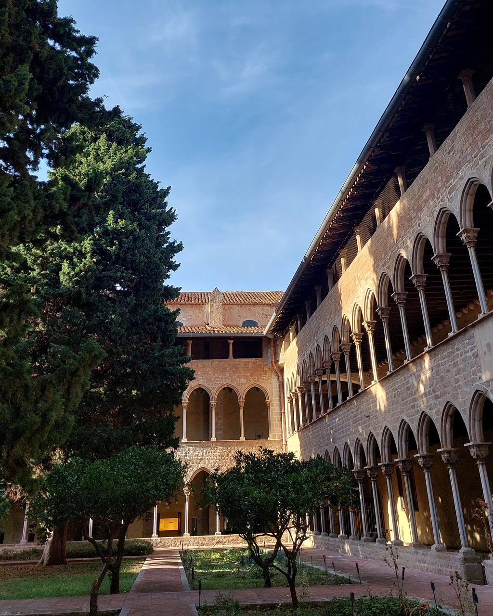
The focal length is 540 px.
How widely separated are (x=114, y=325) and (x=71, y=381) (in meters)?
8.62

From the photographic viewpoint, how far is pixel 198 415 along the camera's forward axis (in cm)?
2961

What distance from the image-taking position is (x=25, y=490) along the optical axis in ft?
22.4

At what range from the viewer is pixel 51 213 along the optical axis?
7.96m

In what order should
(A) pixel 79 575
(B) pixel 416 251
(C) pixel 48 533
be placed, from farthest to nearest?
(A) pixel 79 575 → (B) pixel 416 251 → (C) pixel 48 533

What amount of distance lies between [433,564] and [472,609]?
177 inches

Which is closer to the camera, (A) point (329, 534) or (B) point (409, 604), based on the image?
(B) point (409, 604)

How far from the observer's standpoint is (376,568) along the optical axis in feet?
41.6

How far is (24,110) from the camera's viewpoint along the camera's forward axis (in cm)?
731

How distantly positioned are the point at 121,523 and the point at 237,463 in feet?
8.71

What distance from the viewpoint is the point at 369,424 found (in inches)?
600

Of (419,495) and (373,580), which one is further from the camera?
(419,495)

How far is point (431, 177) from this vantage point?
446 inches

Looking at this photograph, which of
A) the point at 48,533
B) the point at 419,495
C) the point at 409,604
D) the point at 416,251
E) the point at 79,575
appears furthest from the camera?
the point at 419,495

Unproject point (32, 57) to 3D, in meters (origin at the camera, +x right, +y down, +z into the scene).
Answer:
(-3.25, -3.80, 8.27)

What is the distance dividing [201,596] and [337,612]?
128 inches

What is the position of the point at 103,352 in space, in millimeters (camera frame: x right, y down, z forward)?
(-2141, 668, 8148)

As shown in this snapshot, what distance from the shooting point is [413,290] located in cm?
1494

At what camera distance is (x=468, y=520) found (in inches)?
626

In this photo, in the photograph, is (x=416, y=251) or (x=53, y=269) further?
(x=53, y=269)

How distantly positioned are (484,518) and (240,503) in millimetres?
4016

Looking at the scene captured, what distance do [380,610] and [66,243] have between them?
43.2 feet

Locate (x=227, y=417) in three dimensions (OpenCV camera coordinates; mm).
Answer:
(-1006, 5920, 29500)
